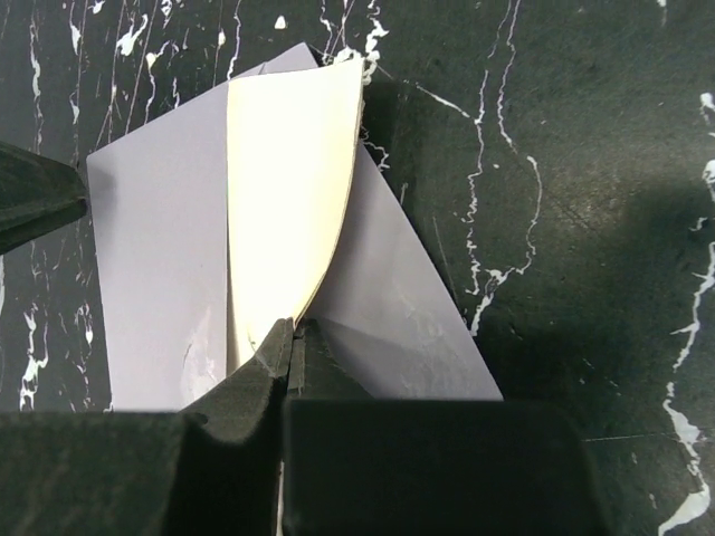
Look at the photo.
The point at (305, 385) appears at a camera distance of 89 millimeters.
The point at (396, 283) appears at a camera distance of 137 millimeters.
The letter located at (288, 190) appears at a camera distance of 151 millimeters.
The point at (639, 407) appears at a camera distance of 110 millimeters.
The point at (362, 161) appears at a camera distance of 141 millimeters.
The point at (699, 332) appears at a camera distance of 105 millimeters.
